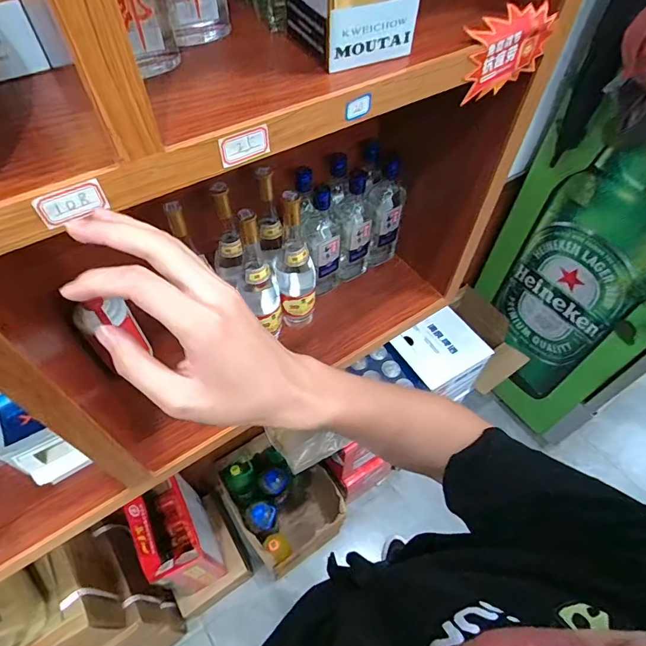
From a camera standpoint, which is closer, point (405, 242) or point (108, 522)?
point (405, 242)

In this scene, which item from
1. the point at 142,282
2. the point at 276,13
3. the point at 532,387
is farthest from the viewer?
the point at 532,387

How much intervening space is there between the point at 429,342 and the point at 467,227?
0.548 metres

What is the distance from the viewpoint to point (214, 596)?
1.278 metres

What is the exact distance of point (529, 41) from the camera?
44.9 centimetres

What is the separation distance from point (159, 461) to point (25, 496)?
0.198 m

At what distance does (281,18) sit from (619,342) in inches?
48.09

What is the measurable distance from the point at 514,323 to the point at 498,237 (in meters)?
0.328

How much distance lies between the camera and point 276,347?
0.915ft

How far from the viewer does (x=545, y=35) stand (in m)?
0.456

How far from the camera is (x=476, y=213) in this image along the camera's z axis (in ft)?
2.252

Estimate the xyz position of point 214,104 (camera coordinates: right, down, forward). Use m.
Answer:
(-0.090, -0.181, 0.347)

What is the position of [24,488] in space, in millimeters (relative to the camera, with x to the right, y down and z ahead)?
(-447, 248, 630)

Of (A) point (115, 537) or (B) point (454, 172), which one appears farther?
(A) point (115, 537)

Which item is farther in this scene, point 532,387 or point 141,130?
point 532,387

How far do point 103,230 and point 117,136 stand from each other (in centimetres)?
8.7

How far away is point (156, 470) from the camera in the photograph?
0.644m

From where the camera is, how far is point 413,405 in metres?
0.383

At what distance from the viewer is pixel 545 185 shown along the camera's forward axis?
1.177m

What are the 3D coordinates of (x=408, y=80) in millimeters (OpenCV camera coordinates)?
(81, -228, 397)

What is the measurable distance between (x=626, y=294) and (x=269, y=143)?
1.181 meters

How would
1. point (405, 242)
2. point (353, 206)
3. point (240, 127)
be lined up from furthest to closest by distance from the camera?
point (405, 242) > point (353, 206) > point (240, 127)

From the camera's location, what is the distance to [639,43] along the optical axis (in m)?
0.724
